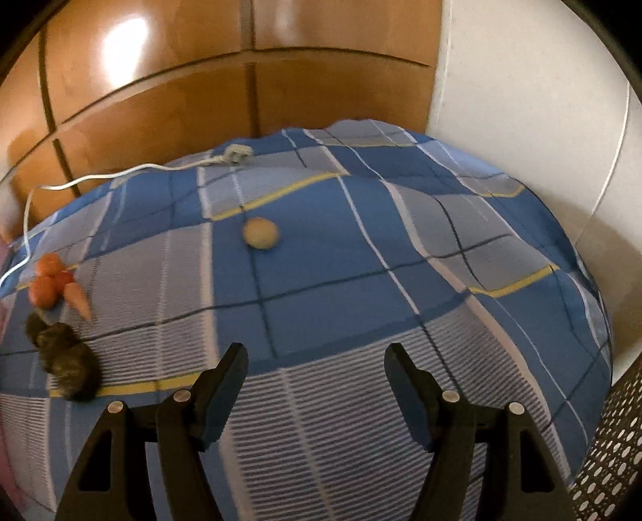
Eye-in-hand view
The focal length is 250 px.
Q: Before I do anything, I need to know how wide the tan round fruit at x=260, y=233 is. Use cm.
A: about 2.9cm
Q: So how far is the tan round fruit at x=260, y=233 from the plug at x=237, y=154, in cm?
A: about 17.0cm
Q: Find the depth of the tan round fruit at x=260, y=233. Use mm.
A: about 183mm
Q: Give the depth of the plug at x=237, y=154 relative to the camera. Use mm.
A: about 280mm
